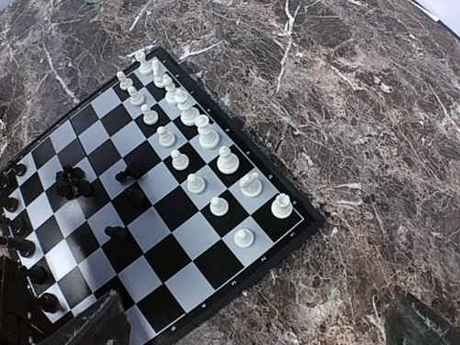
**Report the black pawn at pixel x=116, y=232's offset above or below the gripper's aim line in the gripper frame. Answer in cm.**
The gripper should go 8.5 cm down.

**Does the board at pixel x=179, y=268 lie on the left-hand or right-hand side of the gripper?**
Left, that's it.

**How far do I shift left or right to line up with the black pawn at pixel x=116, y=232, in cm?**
About 12.5 cm to the left.

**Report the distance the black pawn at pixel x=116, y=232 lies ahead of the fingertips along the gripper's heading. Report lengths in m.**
Roughly 0.139 m.

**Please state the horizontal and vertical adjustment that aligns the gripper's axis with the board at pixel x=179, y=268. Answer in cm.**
Move 6.5 cm to the left and 10.6 cm down.

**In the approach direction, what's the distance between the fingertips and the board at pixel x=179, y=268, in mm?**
121 mm ahead.

